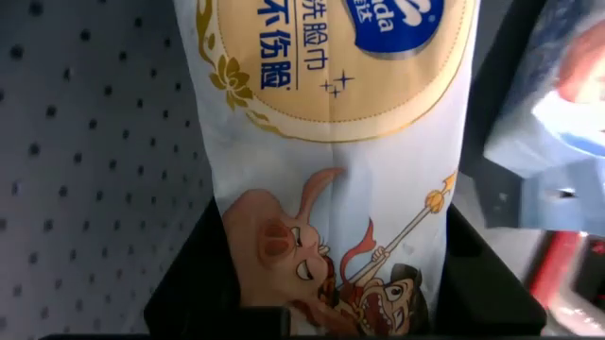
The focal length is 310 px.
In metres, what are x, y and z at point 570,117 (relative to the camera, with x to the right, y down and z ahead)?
(0.138, -0.029, 0.158)

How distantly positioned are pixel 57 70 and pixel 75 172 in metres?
0.070

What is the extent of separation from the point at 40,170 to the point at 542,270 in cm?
36.1

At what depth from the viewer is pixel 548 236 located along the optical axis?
0.776 feet

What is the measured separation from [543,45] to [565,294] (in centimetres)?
18.2

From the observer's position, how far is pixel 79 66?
7.69 inches

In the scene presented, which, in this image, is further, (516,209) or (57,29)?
(516,209)

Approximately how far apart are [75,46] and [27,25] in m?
0.023

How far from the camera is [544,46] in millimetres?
189

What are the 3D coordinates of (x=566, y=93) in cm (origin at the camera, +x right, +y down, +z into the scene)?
(13.7, -4.1, 15.9)

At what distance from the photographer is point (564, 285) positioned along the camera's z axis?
232 millimetres

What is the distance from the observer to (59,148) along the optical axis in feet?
0.671

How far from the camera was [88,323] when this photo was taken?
28.1cm

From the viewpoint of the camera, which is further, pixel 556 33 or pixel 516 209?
pixel 516 209

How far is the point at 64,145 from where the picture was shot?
0.206m

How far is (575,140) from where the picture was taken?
0.515 ft

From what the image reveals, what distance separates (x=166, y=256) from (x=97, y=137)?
0.152 meters

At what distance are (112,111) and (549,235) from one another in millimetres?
339

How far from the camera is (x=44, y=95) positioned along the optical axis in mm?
187

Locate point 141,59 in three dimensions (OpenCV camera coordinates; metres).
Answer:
(-0.114, -0.082, 0.224)
